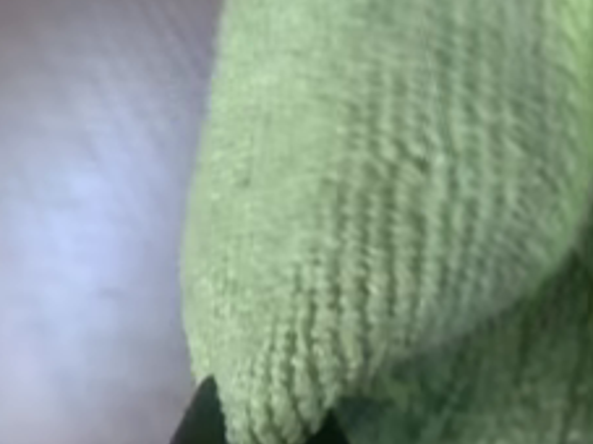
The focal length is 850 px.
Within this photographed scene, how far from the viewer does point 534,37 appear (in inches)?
4.10

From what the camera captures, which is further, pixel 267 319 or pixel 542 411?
pixel 542 411

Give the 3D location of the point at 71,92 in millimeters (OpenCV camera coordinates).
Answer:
(-41, -23, 150)

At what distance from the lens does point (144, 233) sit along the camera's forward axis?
5.91 inches

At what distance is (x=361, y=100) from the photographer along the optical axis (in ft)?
0.328

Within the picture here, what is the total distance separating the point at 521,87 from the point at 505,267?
0.022 metres

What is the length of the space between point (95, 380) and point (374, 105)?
0.278ft

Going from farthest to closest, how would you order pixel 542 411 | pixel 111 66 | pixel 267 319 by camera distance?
1. pixel 111 66
2. pixel 542 411
3. pixel 267 319

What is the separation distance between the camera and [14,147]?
154 mm

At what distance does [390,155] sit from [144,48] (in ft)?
0.211

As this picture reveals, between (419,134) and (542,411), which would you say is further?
(542,411)

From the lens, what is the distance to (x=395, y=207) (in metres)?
0.096

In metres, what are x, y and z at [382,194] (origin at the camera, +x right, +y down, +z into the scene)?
(0.009, -0.003, 0.096)

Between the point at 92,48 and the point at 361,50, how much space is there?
0.064 meters

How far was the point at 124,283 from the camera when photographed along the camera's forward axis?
0.153 metres

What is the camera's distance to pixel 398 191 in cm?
9.6

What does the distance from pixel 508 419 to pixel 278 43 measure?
0.060 metres

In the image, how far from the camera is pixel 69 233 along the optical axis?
0.154 meters

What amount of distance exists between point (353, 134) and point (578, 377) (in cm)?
5.1

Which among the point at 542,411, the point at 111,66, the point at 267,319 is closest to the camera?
the point at 267,319

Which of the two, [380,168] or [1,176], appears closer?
[380,168]

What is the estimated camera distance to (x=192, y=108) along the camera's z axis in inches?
5.66

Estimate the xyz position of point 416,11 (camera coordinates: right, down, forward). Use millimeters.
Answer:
(15, -26, 102)
